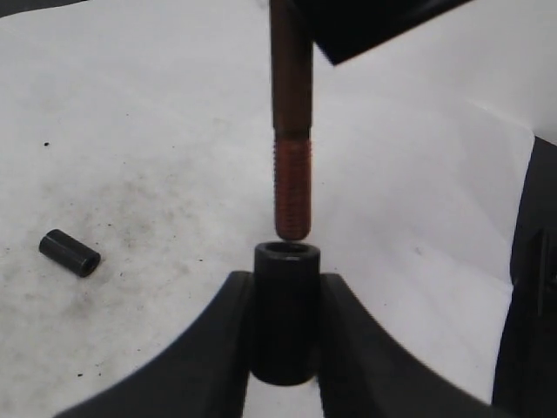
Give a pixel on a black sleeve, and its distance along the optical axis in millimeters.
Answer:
(285, 318), 107 millimeters

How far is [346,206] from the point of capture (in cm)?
39.2

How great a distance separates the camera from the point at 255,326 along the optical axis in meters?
0.110

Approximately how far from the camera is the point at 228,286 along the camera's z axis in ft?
0.348

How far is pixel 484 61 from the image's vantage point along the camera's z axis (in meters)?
0.587

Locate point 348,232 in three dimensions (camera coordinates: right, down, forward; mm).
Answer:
(59, 36, 366)

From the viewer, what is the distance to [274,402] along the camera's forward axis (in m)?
0.248

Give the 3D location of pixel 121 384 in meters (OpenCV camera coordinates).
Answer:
(-0.024, 0.030, 0.066)

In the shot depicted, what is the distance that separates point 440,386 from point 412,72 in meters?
0.633

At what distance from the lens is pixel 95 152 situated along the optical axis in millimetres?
364

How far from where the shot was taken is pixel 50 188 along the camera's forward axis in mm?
324

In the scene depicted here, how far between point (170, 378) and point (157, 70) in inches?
18.45

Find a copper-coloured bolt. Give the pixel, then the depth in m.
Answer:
(290,131), 0.099 m

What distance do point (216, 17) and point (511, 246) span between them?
1.633 ft

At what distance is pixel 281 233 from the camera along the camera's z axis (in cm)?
11.1

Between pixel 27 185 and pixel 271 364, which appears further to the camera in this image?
pixel 27 185

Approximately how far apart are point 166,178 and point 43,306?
13.9 centimetres

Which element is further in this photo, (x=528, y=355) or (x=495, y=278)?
(x=495, y=278)

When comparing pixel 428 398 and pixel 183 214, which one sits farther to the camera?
pixel 183 214
